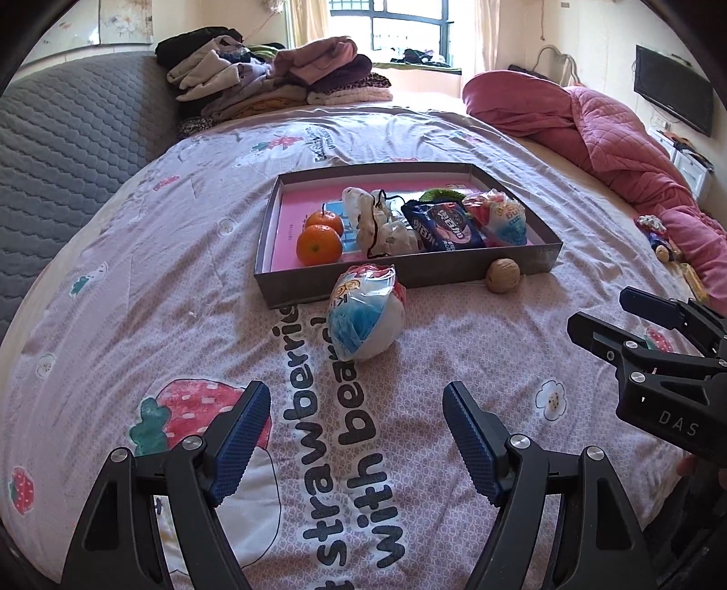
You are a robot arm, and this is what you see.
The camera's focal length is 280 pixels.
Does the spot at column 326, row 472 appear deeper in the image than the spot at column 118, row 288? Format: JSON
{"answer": false}
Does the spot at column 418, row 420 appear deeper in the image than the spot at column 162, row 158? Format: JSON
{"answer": false}
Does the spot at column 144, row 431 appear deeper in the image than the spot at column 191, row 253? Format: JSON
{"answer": false}
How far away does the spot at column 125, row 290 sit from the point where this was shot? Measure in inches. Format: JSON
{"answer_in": 9.6}
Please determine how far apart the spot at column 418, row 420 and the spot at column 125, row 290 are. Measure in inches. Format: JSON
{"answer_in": 13.1}
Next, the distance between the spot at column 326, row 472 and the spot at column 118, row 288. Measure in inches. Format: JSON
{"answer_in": 12.4}
